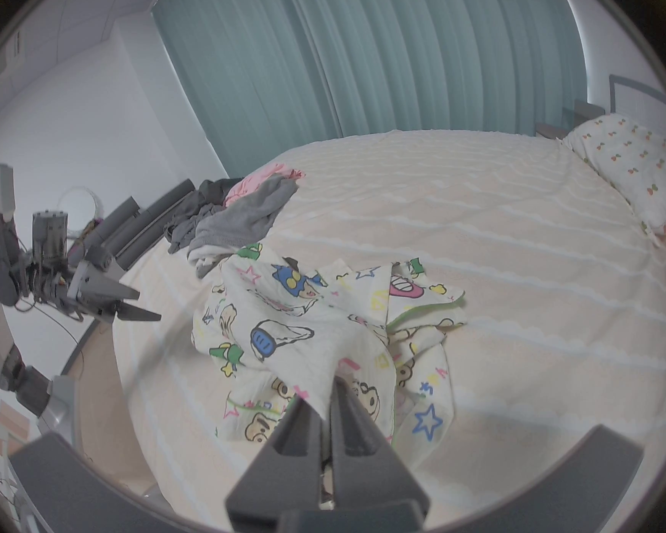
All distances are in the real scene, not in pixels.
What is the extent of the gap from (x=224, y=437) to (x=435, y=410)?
0.591 feet

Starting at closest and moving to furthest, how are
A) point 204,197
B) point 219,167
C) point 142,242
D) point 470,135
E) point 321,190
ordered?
point 321,190 < point 204,197 < point 470,135 < point 142,242 < point 219,167

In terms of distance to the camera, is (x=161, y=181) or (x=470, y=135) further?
(x=161, y=181)

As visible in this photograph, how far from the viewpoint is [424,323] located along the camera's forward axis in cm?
15.9

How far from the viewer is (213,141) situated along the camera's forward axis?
1.88 meters

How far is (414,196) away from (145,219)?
7.849ft

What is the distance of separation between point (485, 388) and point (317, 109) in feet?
5.67

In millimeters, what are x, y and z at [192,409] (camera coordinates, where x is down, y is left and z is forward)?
(174, 169, 169)

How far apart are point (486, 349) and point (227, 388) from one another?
0.28 meters

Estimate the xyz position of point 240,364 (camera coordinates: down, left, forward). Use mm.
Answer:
(84, 80, 148)

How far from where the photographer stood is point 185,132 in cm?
163.3

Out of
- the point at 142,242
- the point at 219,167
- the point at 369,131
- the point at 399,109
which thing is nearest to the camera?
the point at 399,109

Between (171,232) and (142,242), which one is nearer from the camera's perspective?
(171,232)

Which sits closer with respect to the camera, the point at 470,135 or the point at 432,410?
the point at 432,410

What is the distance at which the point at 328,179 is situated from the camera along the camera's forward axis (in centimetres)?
58.2

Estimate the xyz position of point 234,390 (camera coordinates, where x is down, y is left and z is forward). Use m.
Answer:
(0.109, 0.087, 0.142)

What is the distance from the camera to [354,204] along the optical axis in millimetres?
405

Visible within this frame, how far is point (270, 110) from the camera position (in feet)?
4.55

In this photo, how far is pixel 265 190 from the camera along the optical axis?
0.52 meters

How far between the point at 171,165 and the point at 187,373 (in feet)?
8.21

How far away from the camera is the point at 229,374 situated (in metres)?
0.20

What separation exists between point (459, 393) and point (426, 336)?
61 mm

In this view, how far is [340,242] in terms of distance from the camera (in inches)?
12.80
